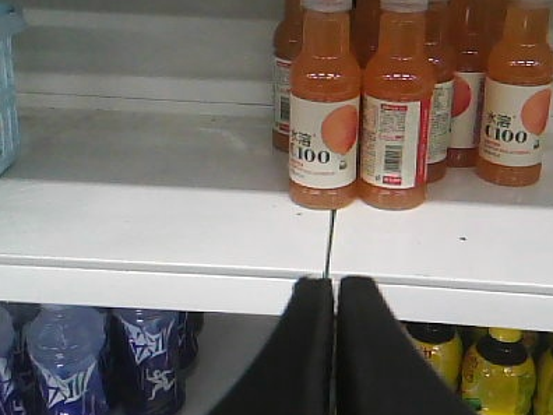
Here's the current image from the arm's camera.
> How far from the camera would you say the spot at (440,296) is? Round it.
Looking through the camera, the spot at (440,296) is about 53 centimetres away.
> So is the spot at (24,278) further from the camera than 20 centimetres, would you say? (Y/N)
Y.
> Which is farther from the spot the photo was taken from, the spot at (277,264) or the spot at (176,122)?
Comparing how far the spot at (277,264) and the spot at (176,122) are from the camera, the farther is the spot at (176,122).
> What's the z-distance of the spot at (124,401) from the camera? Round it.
The range from the camera to the spot at (124,401) is 80 centimetres.
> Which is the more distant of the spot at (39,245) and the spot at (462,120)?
Comparing the spot at (39,245) with the spot at (462,120), the object at greater depth is the spot at (462,120).
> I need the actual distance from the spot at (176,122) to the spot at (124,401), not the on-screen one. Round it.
The straight-line distance between the spot at (176,122) and the spot at (124,401) is 32 centimetres.
